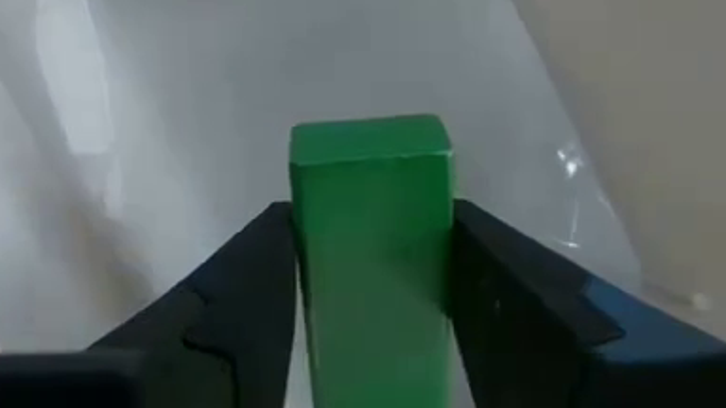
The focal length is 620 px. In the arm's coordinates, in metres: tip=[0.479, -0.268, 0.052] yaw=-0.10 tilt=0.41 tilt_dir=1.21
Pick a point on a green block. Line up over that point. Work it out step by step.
Green block: pixel (369, 223)
Going straight down, the gripper lands at: (376, 224)
Offset right in the picture ≈ -0.004 m
Offset up in the picture ≈ 0.003 m
Picture right, in the arm's axes = (cos(yaw), sin(yaw)) = (cos(-0.10), sin(-0.10)) = (0.995, -0.100)
Picture up, in the arm's axes = (-sin(yaw), cos(yaw)) = (0.100, 0.995)
Move = offset right · picture right + offset up · picture up = -0.004 · (0.995, -0.100) + 0.003 · (0.100, 0.995) = (-0.004, 0.003) m
Target = tip + move = (0.479, -0.268) + (-0.004, 0.003) = (0.475, -0.265) m
Distance to move = √((-0.004)² + 0.003²) = 0.005 m
Lined up before moving (within 0.02 m)? 0.005 < 0.02, so yes
